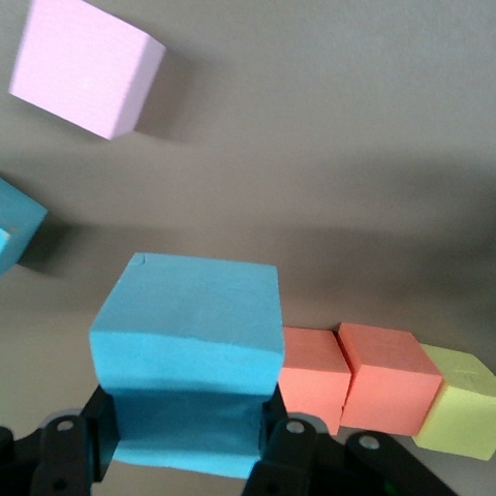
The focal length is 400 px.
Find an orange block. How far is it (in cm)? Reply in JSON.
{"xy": [395, 382], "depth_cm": 29.2}
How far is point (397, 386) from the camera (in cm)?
29.3
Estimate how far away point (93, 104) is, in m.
0.22
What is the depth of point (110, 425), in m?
0.14
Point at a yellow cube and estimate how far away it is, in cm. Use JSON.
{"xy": [471, 415], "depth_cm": 29.8}
